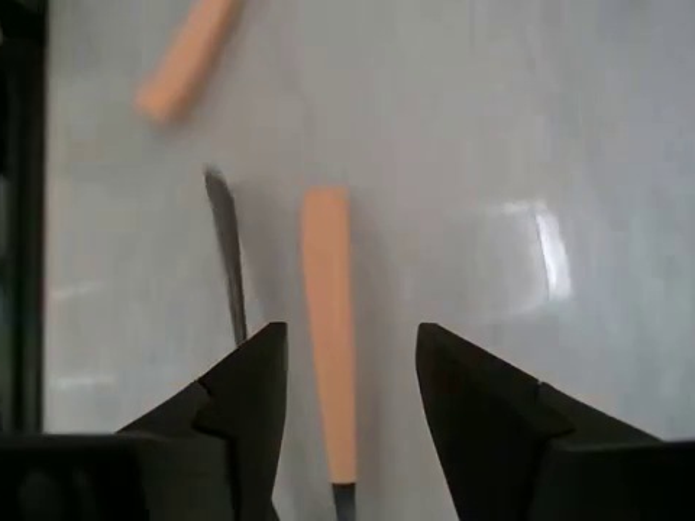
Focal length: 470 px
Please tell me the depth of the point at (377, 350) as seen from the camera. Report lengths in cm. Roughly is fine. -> roughly 16cm
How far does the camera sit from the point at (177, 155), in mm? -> roughly 193mm
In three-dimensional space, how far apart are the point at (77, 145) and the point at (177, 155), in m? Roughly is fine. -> roughly 0.05m
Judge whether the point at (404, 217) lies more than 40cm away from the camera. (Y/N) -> N
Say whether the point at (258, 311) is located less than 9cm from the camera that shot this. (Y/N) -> N
